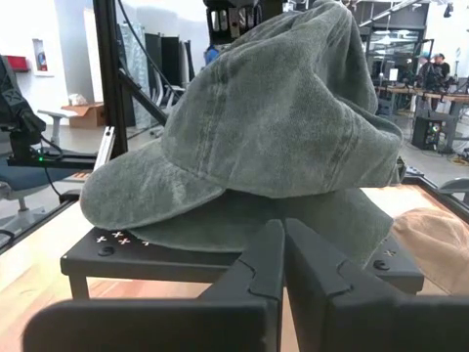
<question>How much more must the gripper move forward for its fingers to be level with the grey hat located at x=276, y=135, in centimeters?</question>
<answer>5.7</answer>
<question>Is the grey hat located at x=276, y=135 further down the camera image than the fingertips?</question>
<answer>no</answer>
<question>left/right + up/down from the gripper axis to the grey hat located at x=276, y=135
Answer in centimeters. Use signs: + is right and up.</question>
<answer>-0.1, 2.1</answer>
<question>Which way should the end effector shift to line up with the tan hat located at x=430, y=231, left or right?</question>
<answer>right</answer>
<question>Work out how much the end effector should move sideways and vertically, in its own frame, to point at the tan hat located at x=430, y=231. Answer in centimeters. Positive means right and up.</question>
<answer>20.9, -14.6</answer>
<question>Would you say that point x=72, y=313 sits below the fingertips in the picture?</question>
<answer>yes</answer>
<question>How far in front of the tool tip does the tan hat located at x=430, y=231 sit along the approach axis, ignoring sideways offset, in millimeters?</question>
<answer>252</answer>
